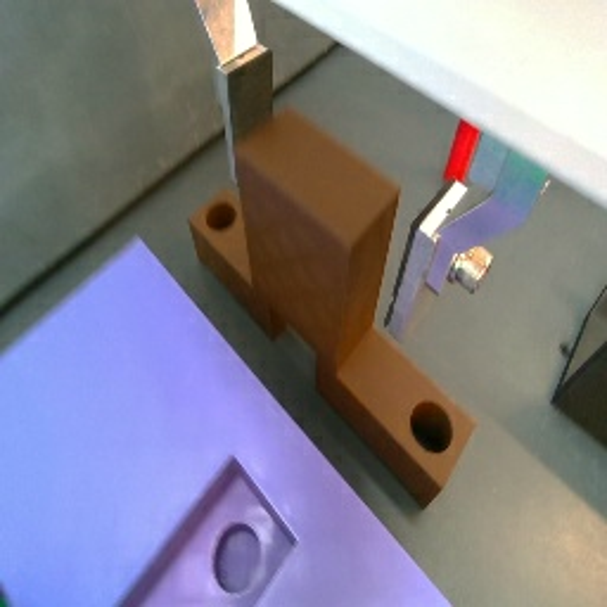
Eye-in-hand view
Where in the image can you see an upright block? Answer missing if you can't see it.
333,186
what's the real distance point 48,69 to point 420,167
26.4 cm
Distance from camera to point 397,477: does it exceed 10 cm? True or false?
true
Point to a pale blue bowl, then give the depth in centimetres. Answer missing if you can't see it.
missing
